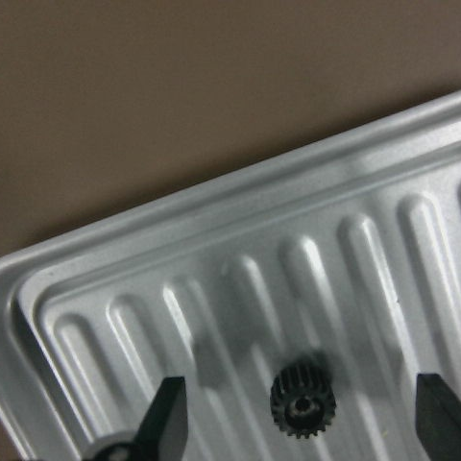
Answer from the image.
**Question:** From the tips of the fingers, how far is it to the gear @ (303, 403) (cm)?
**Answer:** 0.6

